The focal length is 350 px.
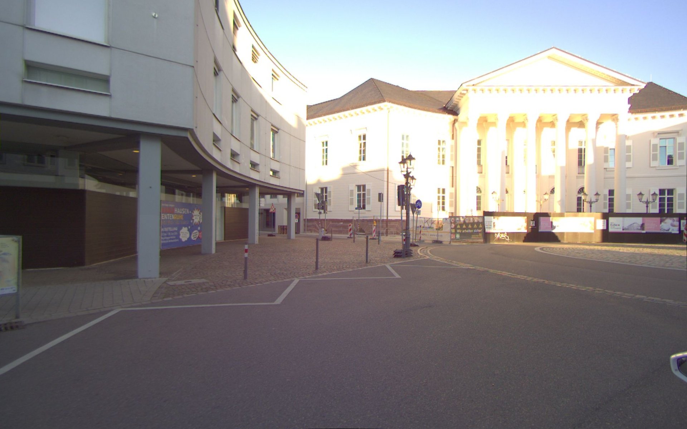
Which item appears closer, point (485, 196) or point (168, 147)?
point (168, 147)

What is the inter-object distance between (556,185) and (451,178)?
10.4 metres

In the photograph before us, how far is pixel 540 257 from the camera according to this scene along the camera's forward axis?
13.6 m

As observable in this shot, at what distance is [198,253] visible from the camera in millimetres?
14020

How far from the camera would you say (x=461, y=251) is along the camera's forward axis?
17163mm

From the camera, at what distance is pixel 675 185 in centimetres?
3766

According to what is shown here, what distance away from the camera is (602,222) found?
31.1m

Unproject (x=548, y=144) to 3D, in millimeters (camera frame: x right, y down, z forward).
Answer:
(22832, -7853, 39769)

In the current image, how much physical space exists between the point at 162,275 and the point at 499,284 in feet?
27.2

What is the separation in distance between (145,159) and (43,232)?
12.9 feet

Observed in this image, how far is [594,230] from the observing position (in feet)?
102

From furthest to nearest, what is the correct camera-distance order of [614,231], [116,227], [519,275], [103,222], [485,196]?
[485,196] → [614,231] → [116,227] → [103,222] → [519,275]

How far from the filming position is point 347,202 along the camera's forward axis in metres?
38.7

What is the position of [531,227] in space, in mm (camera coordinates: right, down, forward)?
(16298, 920, 30883)

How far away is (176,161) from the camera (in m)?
13.3

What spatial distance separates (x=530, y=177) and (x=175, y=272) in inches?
1404

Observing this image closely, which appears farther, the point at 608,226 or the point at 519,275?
the point at 608,226

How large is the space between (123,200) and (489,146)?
3655cm

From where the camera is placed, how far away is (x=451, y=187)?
40216 mm

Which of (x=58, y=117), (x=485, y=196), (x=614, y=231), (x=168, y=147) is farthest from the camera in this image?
(x=485, y=196)

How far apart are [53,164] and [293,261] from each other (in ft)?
25.1

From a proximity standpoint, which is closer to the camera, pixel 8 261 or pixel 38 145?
pixel 8 261

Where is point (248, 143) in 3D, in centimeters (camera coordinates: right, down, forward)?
(-575, -416, 2066)
